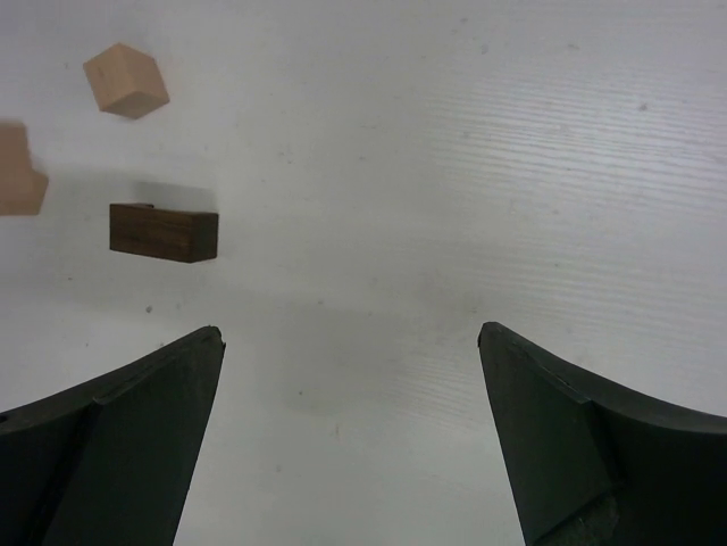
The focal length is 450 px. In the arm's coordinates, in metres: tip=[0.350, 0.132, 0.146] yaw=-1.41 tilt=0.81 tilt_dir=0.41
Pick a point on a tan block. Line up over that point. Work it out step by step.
Tan block: at (16, 167)
Spot straight below the gripper: (408, 288)
Gap right in the picture ≈ -0.271 m
Gap up in the picture ≈ 0.080 m
Picture right, in the arm's axes = (cos(yaw), sin(yaw)) = (cos(-1.41), sin(-1.41)) = (0.160, -0.987)
Picture up, in the arm's axes = (-sin(yaw), cos(yaw)) = (0.987, 0.160)
Move = gap right × picture right + gap up × picture up = -0.271 × (0.160, -0.987) + 0.080 × (0.987, 0.160) = (0.036, 0.280) m
New position = tip + move = (0.350, 0.132) + (0.036, 0.280) = (0.386, 0.412) m
Distance to move = √(0.036² + 0.280²) = 0.282 m
Lined up before moving (within 0.02 m)? 0.282 ≥ 0.02, so no
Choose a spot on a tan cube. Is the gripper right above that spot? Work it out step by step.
Tan cube: at (125, 79)
Spot straight below the gripper: (408, 288)
Gap right in the picture ≈ -0.157 m
Gap up in the picture ≈ 0.123 m
Picture right, in the arm's axes = (cos(yaw), sin(yaw)) = (cos(-1.41), sin(-1.41)) = (0.160, -0.987)
Picture up, in the arm's axes = (-sin(yaw), cos(yaw)) = (0.987, 0.160)
Move = gap right × picture right + gap up × picture up = -0.157 × (0.160, -0.987) + 0.123 × (0.987, 0.160) = (0.096, 0.175) m
New position = tip + move = (0.350, 0.132) + (0.096, 0.175) = (0.446, 0.307) m
Distance to move = √(0.096² + 0.175²) = 0.200 m
Lined up (within 0.02 m)? 0.200 ≥ 0.02, so no
